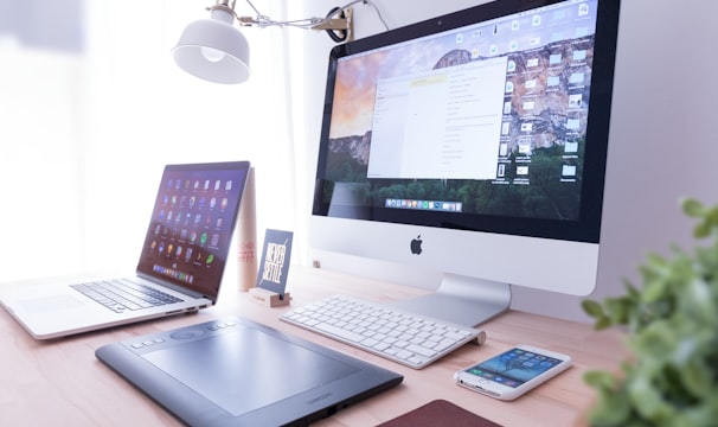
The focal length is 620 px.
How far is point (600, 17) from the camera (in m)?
0.76
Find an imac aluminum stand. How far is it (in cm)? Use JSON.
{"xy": [462, 300], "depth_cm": 95.8}
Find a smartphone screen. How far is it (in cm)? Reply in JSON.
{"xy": [514, 367], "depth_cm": 69.4}
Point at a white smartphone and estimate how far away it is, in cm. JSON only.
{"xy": [513, 371], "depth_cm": 68.1}
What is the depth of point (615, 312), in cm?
32.3
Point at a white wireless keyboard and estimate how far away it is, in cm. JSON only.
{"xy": [384, 329], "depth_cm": 80.8}
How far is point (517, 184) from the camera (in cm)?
82.0
